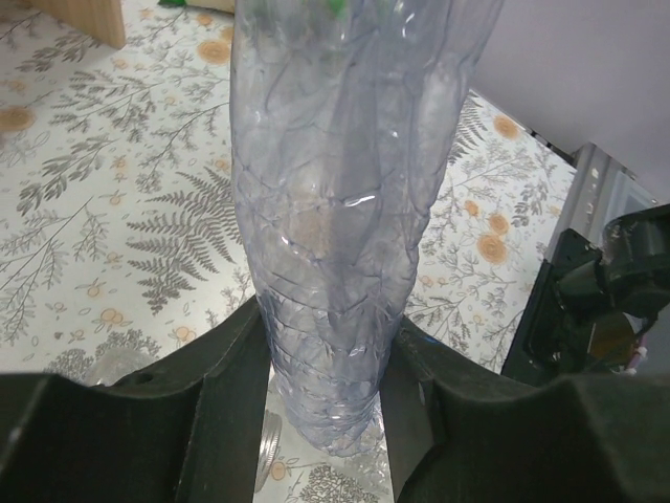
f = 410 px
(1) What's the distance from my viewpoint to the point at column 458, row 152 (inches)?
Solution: The point at column 458, row 152 sits about 21.2 inches away.
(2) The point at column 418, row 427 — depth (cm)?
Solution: That's 6.6 centimetres.
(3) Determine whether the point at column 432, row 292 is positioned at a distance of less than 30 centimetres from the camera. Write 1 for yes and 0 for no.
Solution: 0
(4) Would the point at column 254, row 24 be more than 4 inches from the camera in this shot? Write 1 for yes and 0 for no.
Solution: 0
